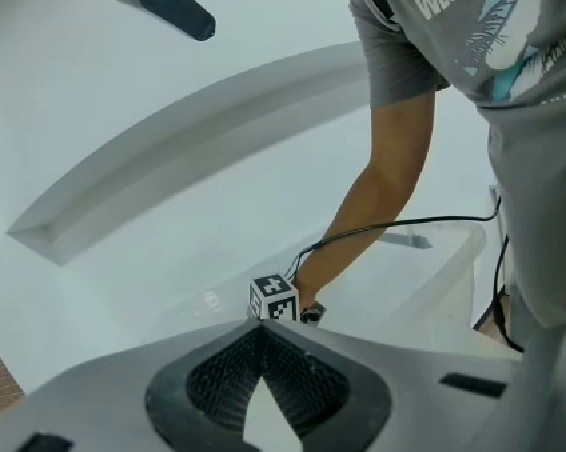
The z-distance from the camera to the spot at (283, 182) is 55.1 centimeters.
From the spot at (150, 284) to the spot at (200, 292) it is 15.8 centimeters.
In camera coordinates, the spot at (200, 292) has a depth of 55.4 centimeters.
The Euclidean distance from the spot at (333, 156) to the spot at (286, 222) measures 23.7 centimeters.
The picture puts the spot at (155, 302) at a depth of 52.6 centimeters.
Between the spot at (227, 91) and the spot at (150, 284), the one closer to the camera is the spot at (227, 91).
